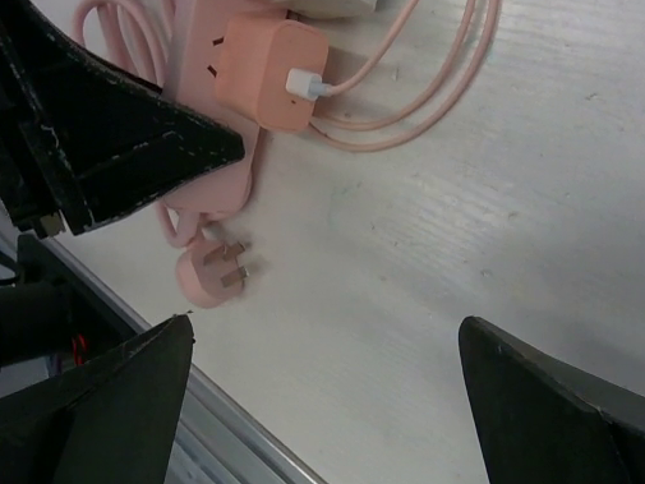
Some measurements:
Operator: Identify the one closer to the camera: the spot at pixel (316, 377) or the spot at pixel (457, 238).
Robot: the spot at pixel (457, 238)
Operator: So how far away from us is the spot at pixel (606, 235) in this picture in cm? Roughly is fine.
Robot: 17 cm
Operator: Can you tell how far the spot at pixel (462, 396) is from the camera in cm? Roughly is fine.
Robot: 21 cm
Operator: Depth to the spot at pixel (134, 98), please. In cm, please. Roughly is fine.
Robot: 20 cm
